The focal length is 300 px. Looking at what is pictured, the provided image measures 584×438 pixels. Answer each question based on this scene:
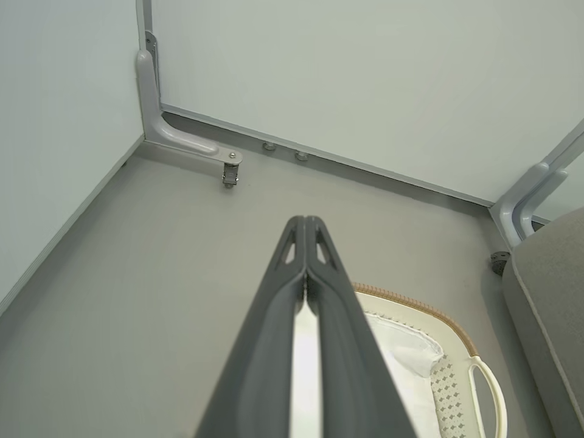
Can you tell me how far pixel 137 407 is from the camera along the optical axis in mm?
402

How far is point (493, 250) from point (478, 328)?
0.285 metres

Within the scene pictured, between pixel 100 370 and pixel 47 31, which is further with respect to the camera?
pixel 100 370

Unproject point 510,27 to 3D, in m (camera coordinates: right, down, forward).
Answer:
(0.405, -0.354, 0.509)

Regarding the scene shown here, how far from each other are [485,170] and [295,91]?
0.520 metres

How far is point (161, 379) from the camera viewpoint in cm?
42.9

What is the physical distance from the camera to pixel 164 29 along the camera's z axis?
1.898ft

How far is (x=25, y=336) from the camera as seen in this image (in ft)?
1.369

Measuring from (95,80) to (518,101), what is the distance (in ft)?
2.612

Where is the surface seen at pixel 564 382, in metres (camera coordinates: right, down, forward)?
(0.441, 0.267, 0.454)

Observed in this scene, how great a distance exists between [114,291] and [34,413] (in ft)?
0.594

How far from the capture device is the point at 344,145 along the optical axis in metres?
0.734

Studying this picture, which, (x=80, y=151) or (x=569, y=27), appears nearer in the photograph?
(x=80, y=151)

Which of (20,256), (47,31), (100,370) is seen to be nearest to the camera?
(47,31)

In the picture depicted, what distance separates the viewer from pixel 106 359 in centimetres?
42.7

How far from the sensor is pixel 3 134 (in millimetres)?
297

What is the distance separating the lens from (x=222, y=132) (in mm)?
819

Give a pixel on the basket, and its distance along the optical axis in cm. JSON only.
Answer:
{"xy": [458, 372], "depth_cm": 41.9}
